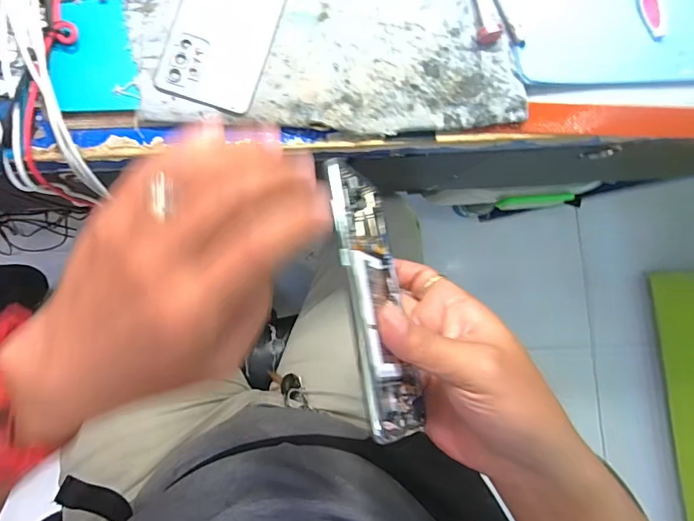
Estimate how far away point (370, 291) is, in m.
0.260
